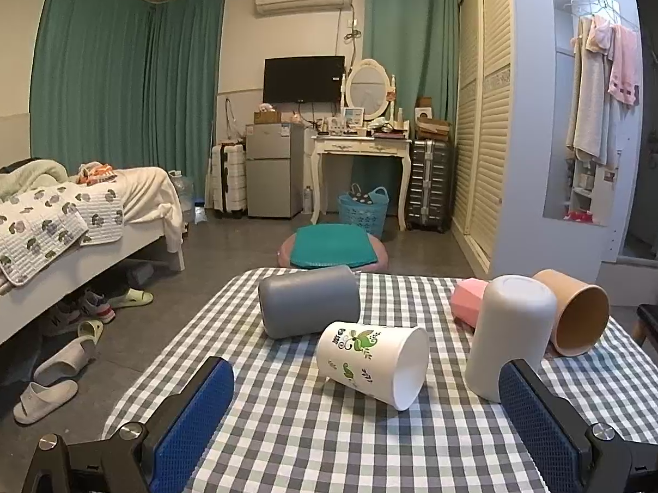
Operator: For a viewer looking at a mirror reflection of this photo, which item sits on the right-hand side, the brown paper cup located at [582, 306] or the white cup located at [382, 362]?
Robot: the white cup
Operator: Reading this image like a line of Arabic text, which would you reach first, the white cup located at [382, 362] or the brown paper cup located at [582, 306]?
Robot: the brown paper cup
